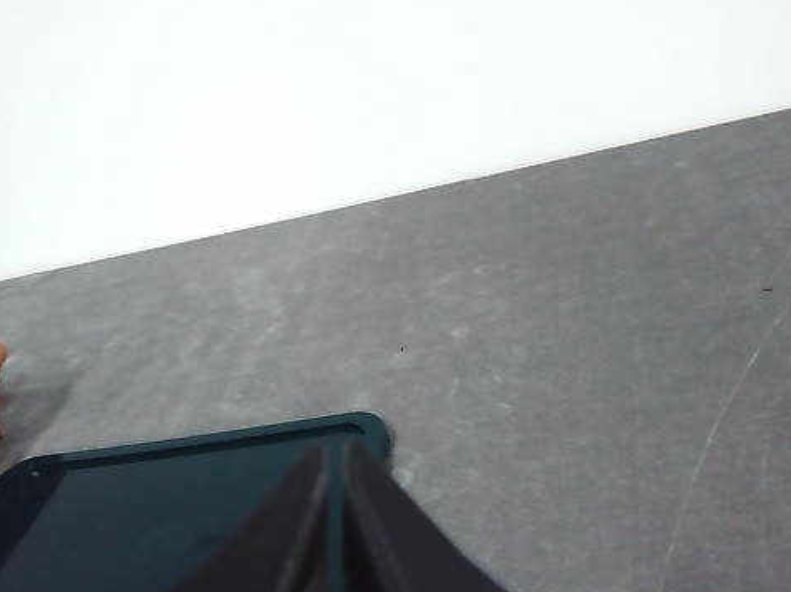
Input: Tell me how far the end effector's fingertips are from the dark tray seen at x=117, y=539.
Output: 0.338 metres
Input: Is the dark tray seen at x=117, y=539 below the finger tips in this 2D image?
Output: yes
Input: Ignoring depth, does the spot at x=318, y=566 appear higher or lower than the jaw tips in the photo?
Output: lower
